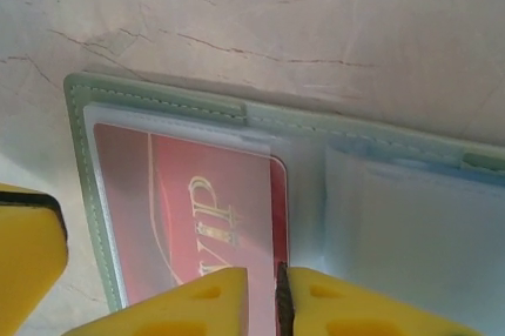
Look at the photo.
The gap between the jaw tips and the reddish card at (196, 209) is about 2.7 cm.
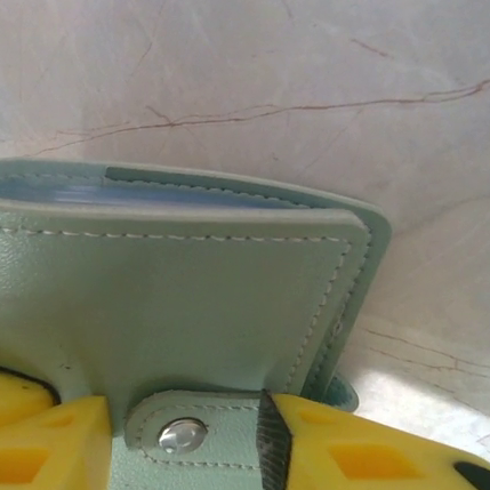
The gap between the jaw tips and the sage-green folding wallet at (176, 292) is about 3.3 cm.
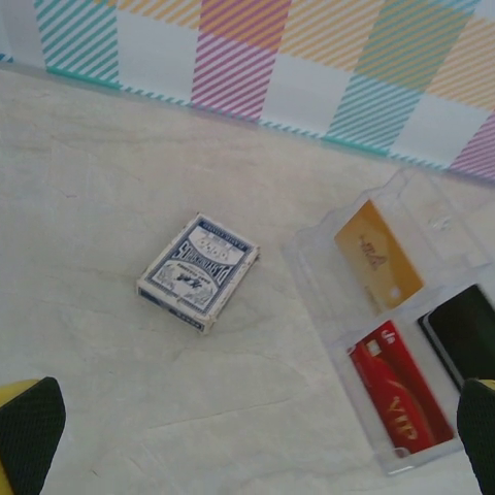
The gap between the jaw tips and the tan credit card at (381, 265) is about 25.5 cm.
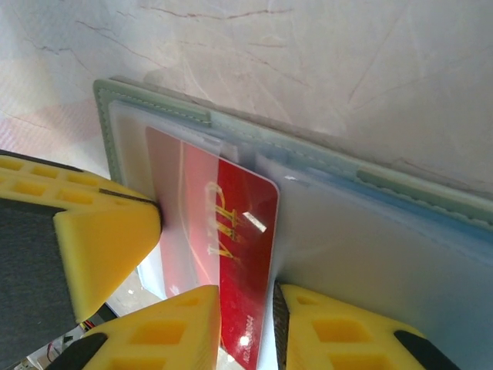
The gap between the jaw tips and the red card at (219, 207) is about 3.0 cm.
